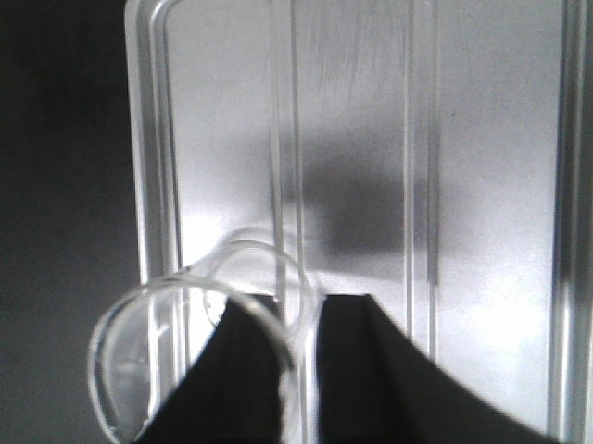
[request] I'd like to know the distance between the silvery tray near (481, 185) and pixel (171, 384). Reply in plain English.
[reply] My estimate is 0.135 meters.
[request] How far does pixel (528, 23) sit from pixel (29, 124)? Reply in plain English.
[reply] Somewhere around 0.176 meters.
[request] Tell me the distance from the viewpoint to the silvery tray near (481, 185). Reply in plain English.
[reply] Roughly 0.147 meters from the viewpoint.
